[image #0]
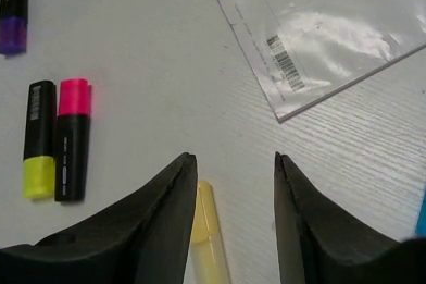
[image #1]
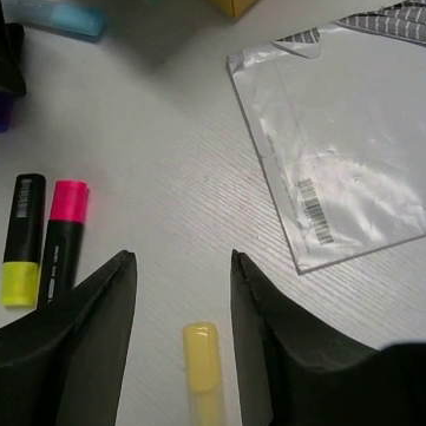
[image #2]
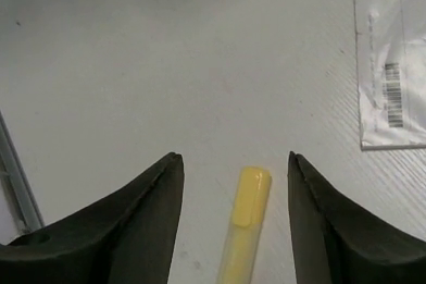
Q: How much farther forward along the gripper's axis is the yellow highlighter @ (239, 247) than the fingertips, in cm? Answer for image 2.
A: 4.0 cm
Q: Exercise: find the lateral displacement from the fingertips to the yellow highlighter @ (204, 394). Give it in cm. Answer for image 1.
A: 0.8 cm right
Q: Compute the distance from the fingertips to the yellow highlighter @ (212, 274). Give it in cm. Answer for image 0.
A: 17.5 cm
